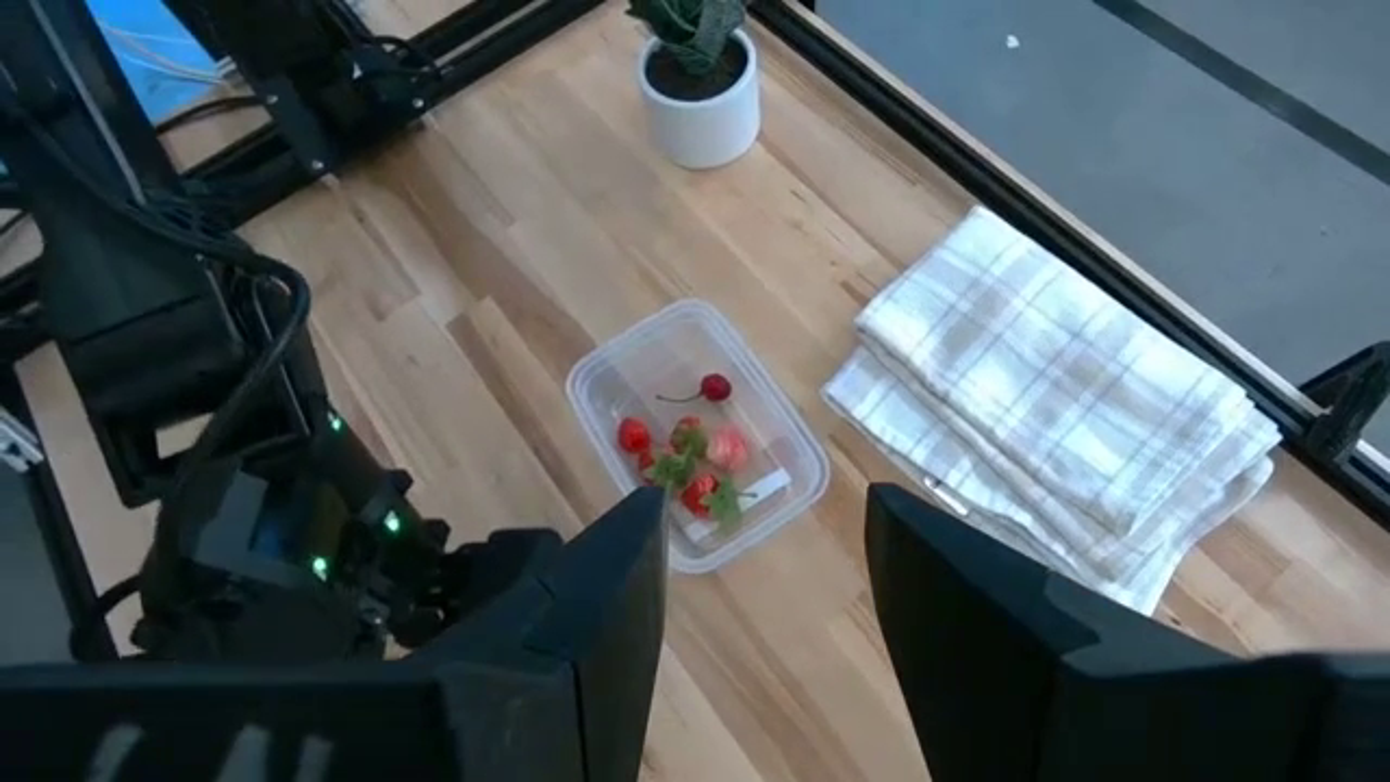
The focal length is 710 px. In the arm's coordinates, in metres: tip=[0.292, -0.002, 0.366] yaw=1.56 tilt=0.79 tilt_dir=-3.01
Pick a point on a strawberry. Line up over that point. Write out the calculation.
Strawberry: at (635, 435)
Spot straight below the gripper: (803, 664)
Gap right in the picture ~ -0.112 m
Gap up in the picture ~ 0.153 m
Picture right, in the arm's axes = (cos(yaw), sin(yaw)) = (cos(1.56), sin(1.56)) = (0.011, 1.000)
Picture up, in the arm's axes = (-sin(yaw), cos(yaw)) = (-1.000, 0.011)
Move = gap right * picture right + gap up * picture up = -0.112 * (0.011, 1.000) + 0.153 * (-1.000, 0.011) = (-0.154, -0.110) m
Goal = tip + move = (0.292, -0.002) + (-0.154, -0.110) = (0.138, -0.112) m
Distance to move = sqrt((-0.154)**2 + (-0.110)**2) = 0.189 m
Lined up to begin with (within 0.02 m)? 0.189 >= 0.02, so no
